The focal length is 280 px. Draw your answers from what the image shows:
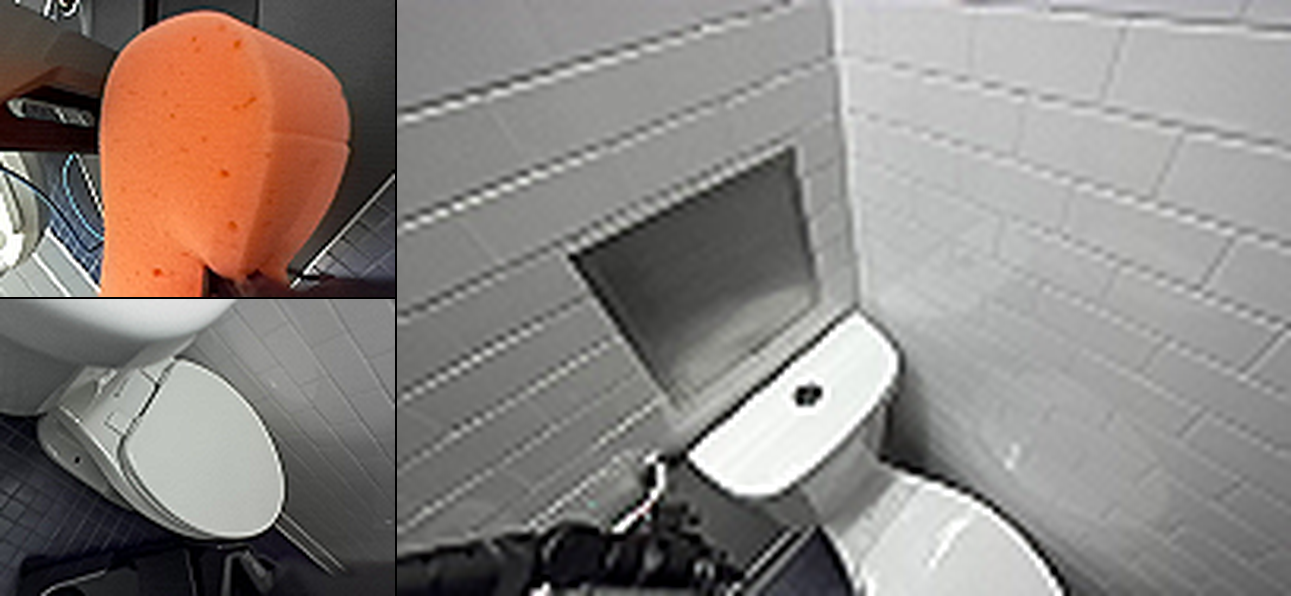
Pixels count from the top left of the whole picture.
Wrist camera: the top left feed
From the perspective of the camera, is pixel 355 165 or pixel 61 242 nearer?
pixel 355 165

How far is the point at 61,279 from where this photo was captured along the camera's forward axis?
1.17 m

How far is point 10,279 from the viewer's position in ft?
3.53

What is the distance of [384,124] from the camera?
33.1 cm

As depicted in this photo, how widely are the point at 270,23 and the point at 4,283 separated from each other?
131.7 cm

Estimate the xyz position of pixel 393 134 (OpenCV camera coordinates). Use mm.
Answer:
(222, -16, 328)

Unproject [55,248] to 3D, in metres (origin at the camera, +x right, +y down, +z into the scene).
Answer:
(-0.678, 0.476, 1.266)

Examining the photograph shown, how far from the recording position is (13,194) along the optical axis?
516 millimetres

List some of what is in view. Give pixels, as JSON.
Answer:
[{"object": "orange-red sponge", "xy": [229, 150]}]

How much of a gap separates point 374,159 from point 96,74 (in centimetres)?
32.3

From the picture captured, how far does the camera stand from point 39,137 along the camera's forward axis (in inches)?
6.10

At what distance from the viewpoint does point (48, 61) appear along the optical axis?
5.95 inches

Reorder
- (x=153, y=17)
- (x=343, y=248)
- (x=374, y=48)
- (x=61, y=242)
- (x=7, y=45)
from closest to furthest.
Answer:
1. (x=7, y=45)
2. (x=374, y=48)
3. (x=153, y=17)
4. (x=343, y=248)
5. (x=61, y=242)

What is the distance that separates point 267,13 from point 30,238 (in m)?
0.60

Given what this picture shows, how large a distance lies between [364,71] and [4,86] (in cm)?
36.1

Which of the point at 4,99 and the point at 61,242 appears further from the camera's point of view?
the point at 61,242

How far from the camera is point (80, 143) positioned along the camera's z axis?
180mm

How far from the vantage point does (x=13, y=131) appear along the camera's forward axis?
0.14m
